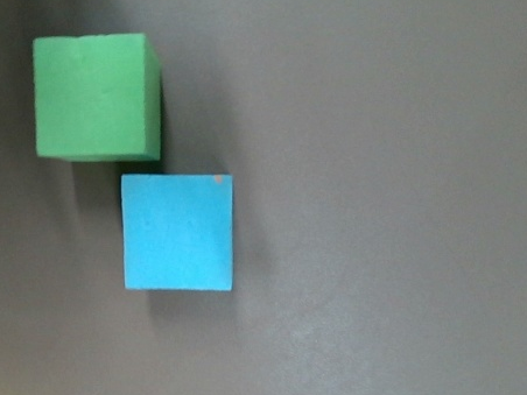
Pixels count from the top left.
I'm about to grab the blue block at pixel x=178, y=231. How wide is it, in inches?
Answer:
It measures about 2.3 inches.
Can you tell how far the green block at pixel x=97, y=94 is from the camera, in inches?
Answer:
That's 9.3 inches.
